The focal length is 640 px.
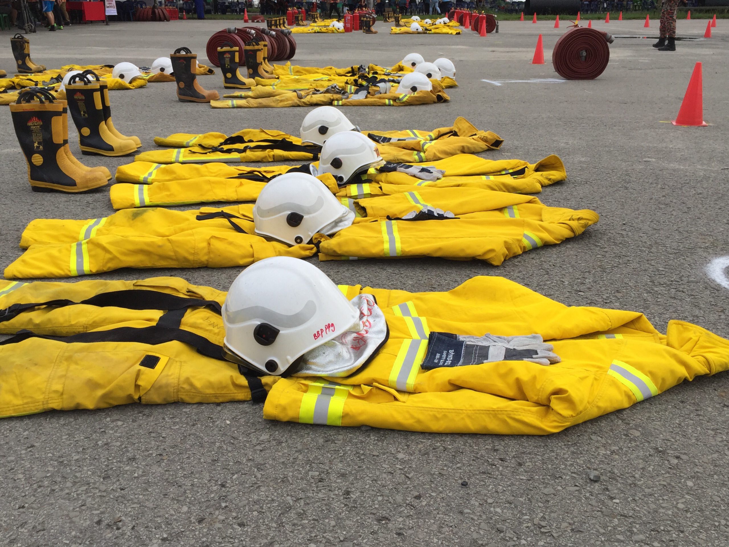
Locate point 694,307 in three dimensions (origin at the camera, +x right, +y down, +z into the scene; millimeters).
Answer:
(1630, 167, 3143)

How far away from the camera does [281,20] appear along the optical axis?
68.1 ft

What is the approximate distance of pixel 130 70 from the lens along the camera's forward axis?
11.3 m

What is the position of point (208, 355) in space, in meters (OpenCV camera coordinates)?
(-0.64, 0.34, 2.62)

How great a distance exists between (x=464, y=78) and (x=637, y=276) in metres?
9.28

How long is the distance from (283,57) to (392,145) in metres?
8.69

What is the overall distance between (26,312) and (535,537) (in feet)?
7.95

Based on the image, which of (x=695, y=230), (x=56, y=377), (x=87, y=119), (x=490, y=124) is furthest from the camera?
(x=490, y=124)

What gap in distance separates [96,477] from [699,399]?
7.15ft

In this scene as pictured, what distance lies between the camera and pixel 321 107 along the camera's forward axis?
5906 mm

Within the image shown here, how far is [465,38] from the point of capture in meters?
21.5

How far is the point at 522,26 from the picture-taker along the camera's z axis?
2658 centimetres

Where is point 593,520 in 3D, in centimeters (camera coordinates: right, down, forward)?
(68, 73, 188)

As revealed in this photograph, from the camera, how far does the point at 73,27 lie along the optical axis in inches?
1053

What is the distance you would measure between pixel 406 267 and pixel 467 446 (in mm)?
1665

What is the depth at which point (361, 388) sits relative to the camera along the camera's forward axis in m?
2.38

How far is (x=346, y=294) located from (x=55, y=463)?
1.47 metres

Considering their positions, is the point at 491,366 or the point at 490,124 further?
the point at 490,124

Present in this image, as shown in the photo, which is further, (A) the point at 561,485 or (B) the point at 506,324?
(B) the point at 506,324

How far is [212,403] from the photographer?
8.17 feet

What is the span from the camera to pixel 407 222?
400cm

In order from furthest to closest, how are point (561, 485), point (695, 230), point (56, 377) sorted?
point (695, 230) → point (56, 377) → point (561, 485)
